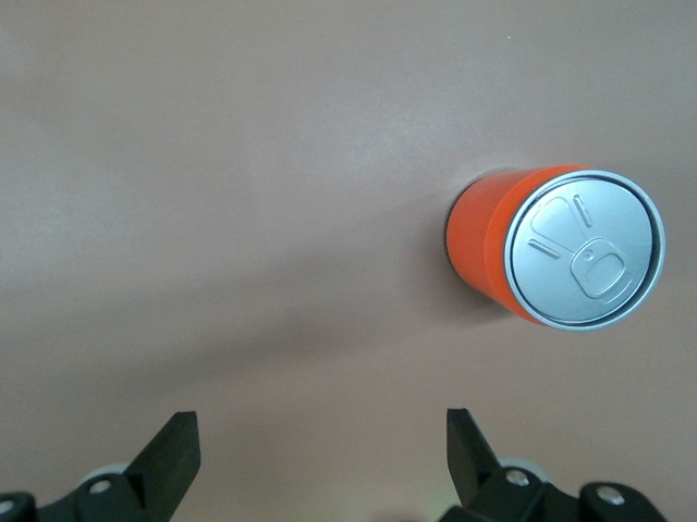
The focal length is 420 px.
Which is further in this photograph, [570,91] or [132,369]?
[132,369]

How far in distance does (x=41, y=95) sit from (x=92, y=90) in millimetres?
68

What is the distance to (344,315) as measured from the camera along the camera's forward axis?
639 millimetres

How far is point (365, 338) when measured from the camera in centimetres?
64.6

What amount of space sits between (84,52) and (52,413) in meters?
0.536

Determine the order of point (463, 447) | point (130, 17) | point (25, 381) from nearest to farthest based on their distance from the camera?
point (463, 447), point (130, 17), point (25, 381)

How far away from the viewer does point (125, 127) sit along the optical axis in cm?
58.5

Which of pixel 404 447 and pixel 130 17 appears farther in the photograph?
pixel 404 447

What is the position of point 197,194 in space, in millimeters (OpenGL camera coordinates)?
(-220, 98, -603)

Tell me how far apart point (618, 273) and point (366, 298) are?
32.7 centimetres

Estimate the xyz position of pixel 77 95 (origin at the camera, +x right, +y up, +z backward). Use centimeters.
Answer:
(-37.7, 23.1, -57.5)

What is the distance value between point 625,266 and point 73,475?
32.96 inches

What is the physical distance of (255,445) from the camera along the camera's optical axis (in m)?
0.670

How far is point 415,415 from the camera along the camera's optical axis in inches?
26.35

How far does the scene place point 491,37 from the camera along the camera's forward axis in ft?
1.900

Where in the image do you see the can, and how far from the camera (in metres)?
[561, 261], 0.428 metres

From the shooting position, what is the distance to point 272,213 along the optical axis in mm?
611

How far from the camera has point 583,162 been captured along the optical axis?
61.0cm
